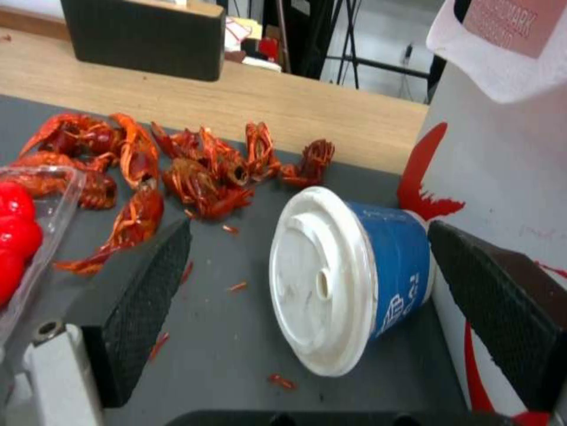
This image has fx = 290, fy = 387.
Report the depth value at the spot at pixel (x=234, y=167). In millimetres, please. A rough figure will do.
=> 291
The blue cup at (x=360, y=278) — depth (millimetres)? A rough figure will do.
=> 156
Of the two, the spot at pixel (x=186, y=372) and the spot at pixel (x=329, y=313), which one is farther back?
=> spot at pixel (x=186, y=372)
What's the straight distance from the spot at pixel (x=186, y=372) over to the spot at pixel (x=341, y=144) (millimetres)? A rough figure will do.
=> 319
